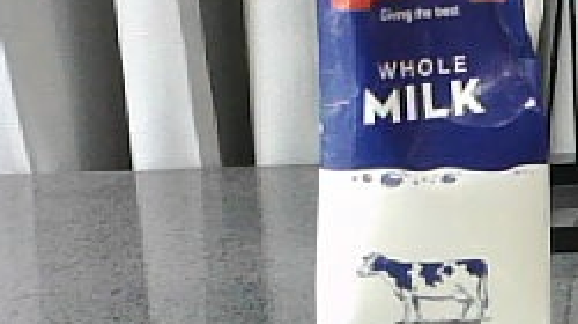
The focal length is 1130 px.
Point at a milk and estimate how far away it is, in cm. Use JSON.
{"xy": [431, 177], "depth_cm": 31.9}
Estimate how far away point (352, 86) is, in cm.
30.8
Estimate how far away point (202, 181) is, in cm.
72.3
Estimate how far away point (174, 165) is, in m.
0.758
